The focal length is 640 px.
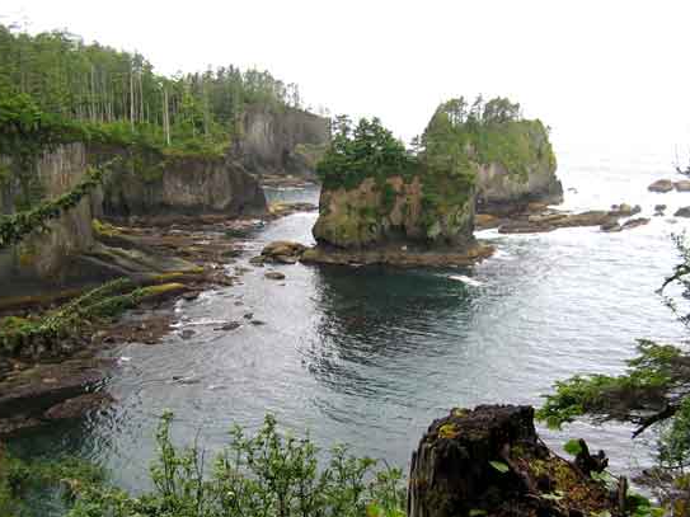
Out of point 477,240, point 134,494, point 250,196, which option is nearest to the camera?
point 134,494

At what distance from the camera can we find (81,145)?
53202mm

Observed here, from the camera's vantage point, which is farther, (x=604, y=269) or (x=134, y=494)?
(x=604, y=269)

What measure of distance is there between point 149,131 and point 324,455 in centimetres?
6322

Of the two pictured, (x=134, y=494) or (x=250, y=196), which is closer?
(x=134, y=494)

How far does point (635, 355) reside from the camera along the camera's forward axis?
31.8 meters

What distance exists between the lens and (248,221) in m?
76.1

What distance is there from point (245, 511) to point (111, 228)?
55301 mm

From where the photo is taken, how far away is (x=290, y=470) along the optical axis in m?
6.60

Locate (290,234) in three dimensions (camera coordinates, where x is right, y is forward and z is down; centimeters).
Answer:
(-572, 6794, -249)

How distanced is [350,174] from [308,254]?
925 cm

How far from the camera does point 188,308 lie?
41525 millimetres

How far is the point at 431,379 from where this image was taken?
1193 inches

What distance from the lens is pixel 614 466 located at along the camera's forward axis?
71.2 feet

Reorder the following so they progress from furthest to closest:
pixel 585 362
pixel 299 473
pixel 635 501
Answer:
pixel 585 362 > pixel 299 473 > pixel 635 501

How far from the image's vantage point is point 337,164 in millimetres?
60739

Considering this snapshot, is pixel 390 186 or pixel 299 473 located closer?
pixel 299 473

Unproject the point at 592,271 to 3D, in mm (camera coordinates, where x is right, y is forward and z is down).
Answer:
(19856, 50760, 1031)

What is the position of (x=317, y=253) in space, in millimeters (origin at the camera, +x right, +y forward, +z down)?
(-2429, 56487, -409)

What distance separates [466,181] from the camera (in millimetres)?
59976

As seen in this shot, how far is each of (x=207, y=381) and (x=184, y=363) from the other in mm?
2668

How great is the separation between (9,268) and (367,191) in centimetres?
3092

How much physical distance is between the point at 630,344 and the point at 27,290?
35110mm
